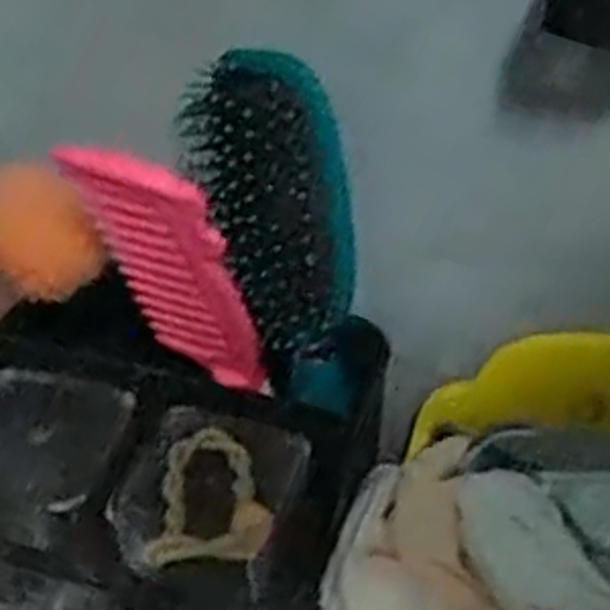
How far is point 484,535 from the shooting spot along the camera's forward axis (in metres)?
0.424

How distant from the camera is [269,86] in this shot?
427mm

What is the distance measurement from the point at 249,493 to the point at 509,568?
0.094 meters

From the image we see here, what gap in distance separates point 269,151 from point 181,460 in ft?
0.375

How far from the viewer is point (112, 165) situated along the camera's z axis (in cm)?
39.2

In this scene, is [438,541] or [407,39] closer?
[438,541]

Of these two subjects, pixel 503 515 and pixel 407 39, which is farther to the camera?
pixel 407 39

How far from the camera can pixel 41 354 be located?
494 millimetres

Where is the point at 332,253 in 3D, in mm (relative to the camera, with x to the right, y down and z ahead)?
(10, -19, 452)

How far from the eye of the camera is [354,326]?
1.551ft

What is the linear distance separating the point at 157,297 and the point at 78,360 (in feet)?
0.174

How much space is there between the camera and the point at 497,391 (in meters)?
0.499

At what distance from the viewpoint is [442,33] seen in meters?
0.475

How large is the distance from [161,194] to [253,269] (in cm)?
7.2

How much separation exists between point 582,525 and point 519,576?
0.093 feet

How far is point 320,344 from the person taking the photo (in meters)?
0.474

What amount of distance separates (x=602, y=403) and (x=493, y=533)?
91 mm

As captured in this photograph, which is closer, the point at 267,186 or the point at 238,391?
the point at 267,186

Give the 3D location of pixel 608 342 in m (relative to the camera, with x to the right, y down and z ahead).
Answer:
(0.119, 0.015, 0.475)

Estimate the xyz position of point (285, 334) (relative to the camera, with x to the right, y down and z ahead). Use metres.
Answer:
(-0.007, 0.011, 0.471)

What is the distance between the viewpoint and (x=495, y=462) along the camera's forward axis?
1.481ft
